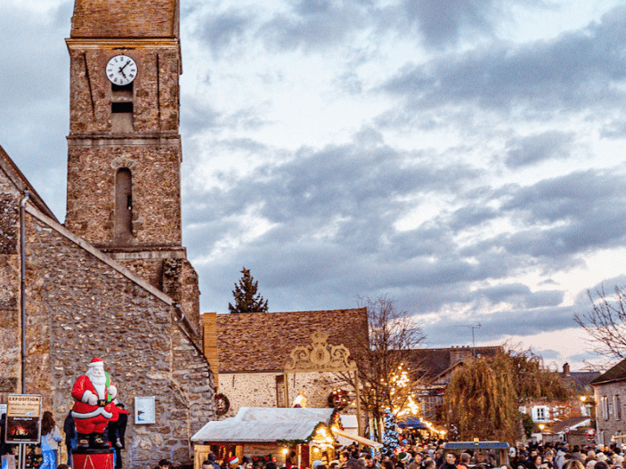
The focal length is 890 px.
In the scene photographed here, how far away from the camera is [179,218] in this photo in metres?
33.5

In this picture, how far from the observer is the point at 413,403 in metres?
49.7

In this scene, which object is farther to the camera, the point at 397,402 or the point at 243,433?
the point at 397,402

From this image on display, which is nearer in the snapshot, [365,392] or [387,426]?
[387,426]

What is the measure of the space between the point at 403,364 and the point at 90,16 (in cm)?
2749

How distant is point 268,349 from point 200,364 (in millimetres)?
27986

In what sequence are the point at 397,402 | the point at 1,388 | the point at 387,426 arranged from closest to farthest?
the point at 1,388 → the point at 387,426 → the point at 397,402

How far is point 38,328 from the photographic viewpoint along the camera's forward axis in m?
22.1

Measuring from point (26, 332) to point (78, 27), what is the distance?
17743 mm

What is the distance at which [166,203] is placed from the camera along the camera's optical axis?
110ft

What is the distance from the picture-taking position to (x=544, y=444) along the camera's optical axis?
131 ft

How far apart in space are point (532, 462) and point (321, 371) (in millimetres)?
28271

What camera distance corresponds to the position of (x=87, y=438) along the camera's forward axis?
17.6 meters

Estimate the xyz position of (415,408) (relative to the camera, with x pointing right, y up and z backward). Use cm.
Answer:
(536, -935, -4876)

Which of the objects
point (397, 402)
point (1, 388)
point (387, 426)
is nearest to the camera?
point (1, 388)

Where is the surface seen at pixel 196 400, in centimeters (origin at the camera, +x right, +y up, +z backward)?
(-361, -510, -2708)

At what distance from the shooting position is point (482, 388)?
49.7 m

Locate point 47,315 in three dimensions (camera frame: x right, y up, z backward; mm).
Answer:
(-6989, -2133, -22851)

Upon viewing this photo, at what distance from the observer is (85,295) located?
24.5 meters

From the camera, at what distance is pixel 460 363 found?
53.6 metres

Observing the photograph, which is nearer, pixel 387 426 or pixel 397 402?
pixel 387 426

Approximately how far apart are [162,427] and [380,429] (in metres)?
25.5

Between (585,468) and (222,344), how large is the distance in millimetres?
42164
